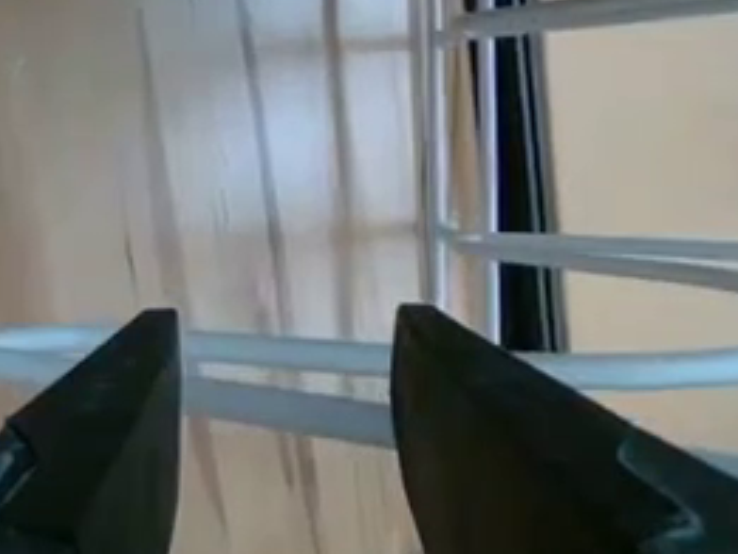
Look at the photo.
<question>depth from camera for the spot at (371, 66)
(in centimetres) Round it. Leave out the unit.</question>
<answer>32</answer>
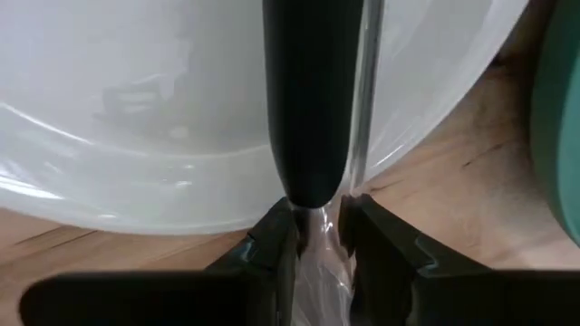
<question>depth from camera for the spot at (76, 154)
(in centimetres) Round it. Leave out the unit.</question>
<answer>11</answer>
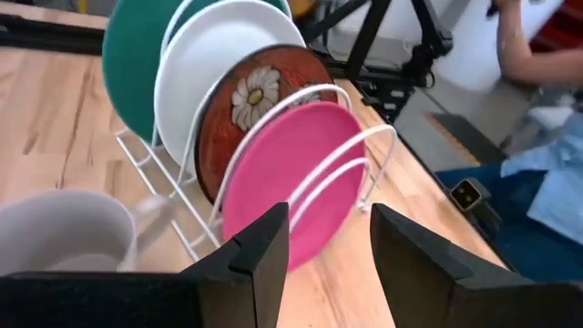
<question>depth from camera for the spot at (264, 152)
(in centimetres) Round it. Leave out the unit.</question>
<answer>27</answer>
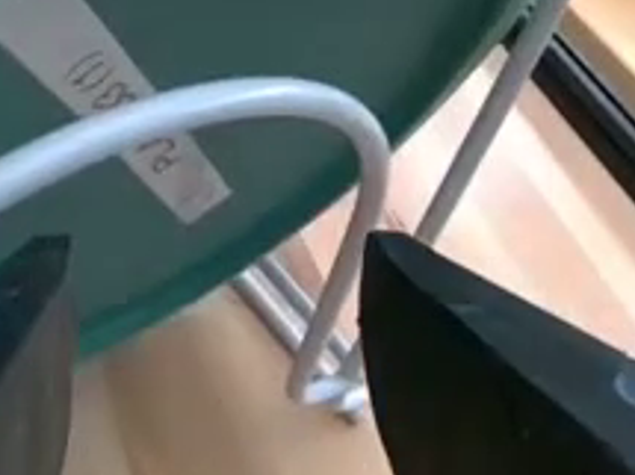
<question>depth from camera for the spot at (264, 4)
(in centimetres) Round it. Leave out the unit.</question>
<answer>15</answer>
